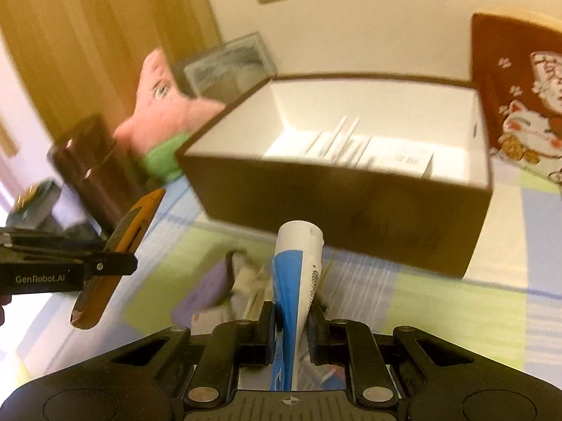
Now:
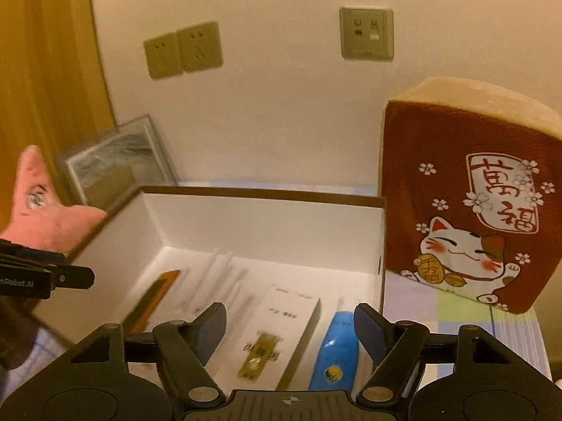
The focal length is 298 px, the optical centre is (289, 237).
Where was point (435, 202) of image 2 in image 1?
[512, 89]
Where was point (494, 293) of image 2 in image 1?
[561, 171]
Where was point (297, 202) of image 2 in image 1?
[409, 83]
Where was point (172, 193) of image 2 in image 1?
[298, 81]
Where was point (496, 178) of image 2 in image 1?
[553, 71]
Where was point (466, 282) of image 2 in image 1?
[540, 160]
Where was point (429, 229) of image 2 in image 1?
[509, 111]
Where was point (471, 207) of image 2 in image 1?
[537, 94]
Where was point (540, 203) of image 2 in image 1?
out of view
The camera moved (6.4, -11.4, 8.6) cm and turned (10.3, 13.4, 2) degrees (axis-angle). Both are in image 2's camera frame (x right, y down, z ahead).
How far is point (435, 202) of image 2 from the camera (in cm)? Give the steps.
In image 1: (512, 89)
Lens distortion: too large to triangulate
Estimated depth ≈ 28.7 cm
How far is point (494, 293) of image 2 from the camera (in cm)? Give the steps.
In image 1: (561, 171)
Lens distortion: too large to triangulate
Estimated depth ≈ 29.2 cm
